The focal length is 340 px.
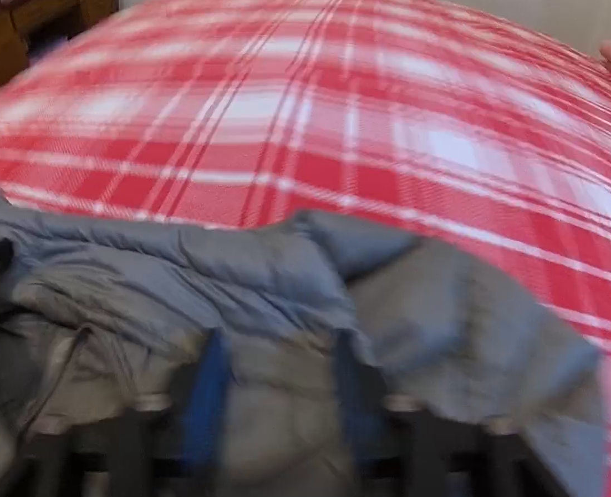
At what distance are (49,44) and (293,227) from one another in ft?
6.06

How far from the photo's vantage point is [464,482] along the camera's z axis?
0.06m

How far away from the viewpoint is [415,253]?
0.14 meters

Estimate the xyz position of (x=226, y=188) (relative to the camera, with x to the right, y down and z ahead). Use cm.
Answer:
(-4.3, -3.3, 18.0)

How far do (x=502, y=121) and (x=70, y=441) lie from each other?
326mm

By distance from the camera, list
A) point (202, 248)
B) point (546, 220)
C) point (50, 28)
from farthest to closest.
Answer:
point (50, 28) > point (546, 220) > point (202, 248)

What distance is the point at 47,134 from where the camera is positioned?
226 mm

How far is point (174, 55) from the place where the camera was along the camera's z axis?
308 mm

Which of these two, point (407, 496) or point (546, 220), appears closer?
point (407, 496)

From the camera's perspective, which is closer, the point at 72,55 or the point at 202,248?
the point at 202,248

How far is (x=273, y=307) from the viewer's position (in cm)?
12.7

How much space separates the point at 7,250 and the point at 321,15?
18.33 inches

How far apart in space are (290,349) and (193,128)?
169 millimetres

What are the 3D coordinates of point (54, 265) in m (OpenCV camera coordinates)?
(-0.124, 0.008, 0.135)

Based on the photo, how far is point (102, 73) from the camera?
0.30m

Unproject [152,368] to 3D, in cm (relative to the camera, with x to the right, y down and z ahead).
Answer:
(-5.5, 4.4, 11.0)

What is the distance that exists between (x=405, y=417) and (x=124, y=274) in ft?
0.40

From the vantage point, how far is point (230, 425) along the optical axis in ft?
0.32

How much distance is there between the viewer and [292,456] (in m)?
0.09

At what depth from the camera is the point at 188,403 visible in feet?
0.25

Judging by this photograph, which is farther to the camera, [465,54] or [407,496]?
[465,54]

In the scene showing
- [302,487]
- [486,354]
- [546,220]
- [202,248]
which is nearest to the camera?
[302,487]

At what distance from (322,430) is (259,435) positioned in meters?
0.02
